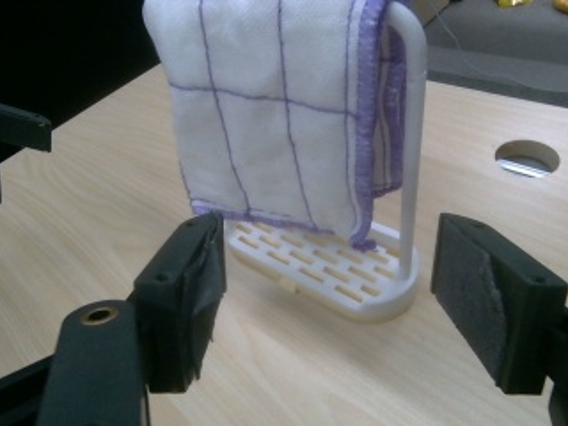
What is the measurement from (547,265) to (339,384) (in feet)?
0.539

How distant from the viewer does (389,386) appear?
232mm

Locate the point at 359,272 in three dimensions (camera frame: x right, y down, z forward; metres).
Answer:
(0.054, 0.043, 0.275)

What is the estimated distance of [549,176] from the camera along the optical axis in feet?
1.016

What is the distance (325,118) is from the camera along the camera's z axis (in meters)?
0.169

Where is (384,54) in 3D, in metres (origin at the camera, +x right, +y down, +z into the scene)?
(0.043, -0.068, 0.163)

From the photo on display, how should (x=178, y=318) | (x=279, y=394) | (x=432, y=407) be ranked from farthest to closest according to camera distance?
(x=279, y=394)
(x=432, y=407)
(x=178, y=318)

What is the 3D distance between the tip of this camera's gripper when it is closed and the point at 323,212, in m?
0.099

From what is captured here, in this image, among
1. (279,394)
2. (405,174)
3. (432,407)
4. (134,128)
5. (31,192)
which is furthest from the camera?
(134,128)

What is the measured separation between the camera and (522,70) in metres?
1.399

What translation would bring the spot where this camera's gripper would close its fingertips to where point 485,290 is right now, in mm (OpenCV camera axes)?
(30, 10, -33)

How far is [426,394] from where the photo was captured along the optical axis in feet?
0.736

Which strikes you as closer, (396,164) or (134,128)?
(396,164)

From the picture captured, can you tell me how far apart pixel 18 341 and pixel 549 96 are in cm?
155.1

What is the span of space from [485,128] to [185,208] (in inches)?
11.80

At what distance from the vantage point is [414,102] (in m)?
0.158

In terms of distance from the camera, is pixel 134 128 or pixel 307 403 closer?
pixel 307 403

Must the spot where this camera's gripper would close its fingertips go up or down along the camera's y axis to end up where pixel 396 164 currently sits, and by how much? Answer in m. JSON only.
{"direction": "up", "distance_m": 0.032}

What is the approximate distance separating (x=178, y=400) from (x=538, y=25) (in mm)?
1959

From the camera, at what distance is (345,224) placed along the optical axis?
0.676 ft

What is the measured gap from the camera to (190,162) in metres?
0.237

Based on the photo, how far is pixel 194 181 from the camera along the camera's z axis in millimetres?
248

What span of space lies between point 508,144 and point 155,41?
0.310m

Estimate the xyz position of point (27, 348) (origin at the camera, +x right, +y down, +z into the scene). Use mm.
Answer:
(-203, 108, 309)

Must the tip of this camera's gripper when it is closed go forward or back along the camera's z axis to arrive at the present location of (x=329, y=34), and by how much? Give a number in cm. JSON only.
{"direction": "forward", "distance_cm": 3.5}

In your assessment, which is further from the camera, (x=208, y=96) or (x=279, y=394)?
(x=279, y=394)

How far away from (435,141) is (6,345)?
414mm
